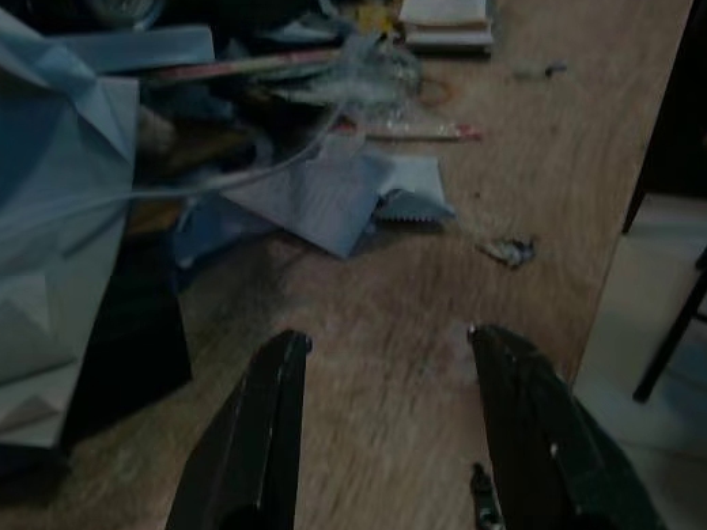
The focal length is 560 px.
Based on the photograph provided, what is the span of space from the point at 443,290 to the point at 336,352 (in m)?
0.056

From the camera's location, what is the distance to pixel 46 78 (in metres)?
0.196

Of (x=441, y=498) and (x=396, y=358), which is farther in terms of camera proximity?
(x=396, y=358)

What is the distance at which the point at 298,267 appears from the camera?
25.0 centimetres

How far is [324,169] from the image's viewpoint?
0.256 metres

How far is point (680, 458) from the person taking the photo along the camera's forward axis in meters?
0.903

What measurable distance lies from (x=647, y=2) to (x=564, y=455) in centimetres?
52.7

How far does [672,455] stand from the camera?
2.966 ft

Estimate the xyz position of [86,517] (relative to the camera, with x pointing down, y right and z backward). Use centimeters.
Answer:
(7.9, -8.3, -17.2)

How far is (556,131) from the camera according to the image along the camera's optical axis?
1.094 feet

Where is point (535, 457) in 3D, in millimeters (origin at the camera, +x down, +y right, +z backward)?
(27, 25, -79)

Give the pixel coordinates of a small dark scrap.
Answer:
(487, 502)

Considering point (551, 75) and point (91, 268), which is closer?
point (91, 268)

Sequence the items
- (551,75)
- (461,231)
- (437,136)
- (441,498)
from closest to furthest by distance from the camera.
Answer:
(441,498), (461,231), (437,136), (551,75)

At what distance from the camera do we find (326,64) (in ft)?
1.118

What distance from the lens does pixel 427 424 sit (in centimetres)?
19.6

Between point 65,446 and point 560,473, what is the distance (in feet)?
0.570

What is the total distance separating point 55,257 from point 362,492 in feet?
0.436
